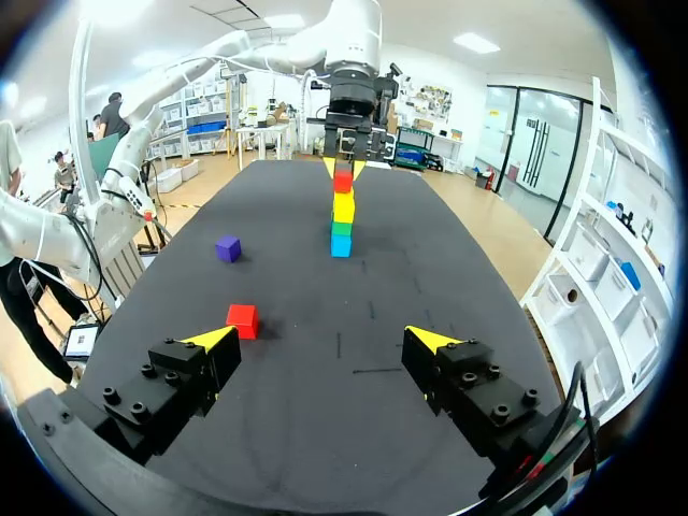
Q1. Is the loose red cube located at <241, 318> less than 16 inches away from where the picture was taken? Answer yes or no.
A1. Yes

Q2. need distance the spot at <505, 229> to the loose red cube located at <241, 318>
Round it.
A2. Roughly 124 inches

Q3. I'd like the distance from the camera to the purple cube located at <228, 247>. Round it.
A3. Roughly 13 inches

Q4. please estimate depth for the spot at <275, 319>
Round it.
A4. Roughly 11 inches

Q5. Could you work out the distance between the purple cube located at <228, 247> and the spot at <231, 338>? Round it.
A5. Roughly 10 inches

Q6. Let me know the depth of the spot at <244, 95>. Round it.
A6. Roughly 130 inches

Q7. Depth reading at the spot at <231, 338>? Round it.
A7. Roughly 4 inches

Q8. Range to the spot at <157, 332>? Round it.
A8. Roughly 9 inches

